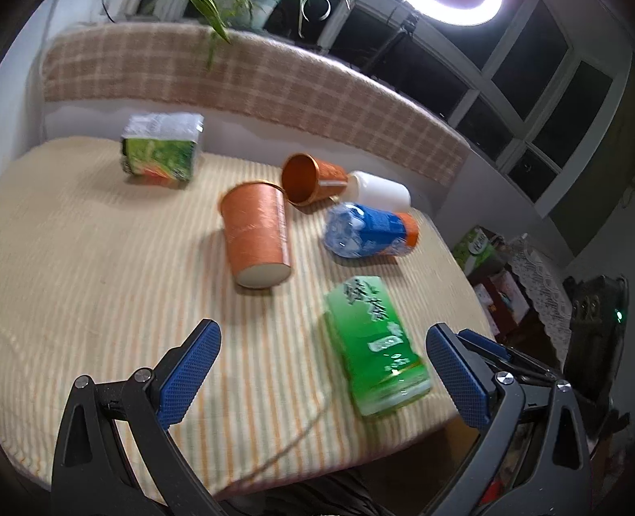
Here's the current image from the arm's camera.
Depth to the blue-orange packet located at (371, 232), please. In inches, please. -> 11.1 in
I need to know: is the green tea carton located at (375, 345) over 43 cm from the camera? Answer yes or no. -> no
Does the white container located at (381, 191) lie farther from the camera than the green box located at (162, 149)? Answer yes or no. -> yes
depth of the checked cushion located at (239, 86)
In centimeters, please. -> 30.9 cm
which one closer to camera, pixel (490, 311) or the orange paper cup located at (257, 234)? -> the orange paper cup located at (257, 234)
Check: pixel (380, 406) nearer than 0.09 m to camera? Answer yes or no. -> no
